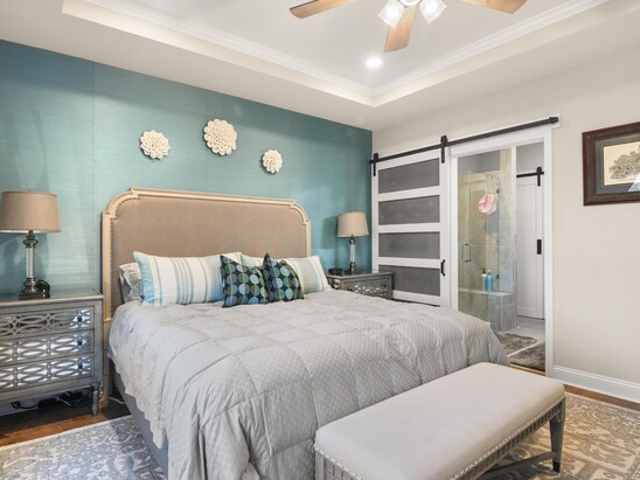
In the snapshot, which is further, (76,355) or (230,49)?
(230,49)

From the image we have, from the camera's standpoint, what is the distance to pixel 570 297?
10.6 feet

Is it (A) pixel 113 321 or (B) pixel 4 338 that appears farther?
(A) pixel 113 321

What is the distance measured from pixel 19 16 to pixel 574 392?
15.6 feet

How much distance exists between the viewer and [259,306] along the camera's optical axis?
108 inches

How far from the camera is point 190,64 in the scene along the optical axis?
3.15 m

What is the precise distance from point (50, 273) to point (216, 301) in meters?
1.24

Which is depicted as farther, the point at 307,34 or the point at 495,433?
the point at 307,34

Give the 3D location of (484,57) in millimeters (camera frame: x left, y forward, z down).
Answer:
(-1365, 3223, -1516)

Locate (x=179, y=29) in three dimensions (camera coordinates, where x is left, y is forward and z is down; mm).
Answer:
(1053, 2876, -1573)

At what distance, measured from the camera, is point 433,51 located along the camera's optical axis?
11.1 ft

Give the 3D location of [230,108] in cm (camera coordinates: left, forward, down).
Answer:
(89, 382, -131)

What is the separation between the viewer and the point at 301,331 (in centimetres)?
204

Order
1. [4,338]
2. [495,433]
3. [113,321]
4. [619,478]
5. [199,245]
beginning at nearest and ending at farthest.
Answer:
1. [495,433]
2. [619,478]
3. [4,338]
4. [113,321]
5. [199,245]

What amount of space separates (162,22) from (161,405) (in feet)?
8.59

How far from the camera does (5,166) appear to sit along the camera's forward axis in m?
2.73

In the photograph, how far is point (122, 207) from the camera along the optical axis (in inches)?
123

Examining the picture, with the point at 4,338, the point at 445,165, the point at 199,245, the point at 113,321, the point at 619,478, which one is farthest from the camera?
the point at 445,165

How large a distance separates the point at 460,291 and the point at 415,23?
2.83 meters

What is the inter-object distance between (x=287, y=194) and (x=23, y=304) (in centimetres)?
256

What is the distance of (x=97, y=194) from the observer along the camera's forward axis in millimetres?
3082

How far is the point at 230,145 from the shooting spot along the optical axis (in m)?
3.78

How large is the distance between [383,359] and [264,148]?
2.81 meters
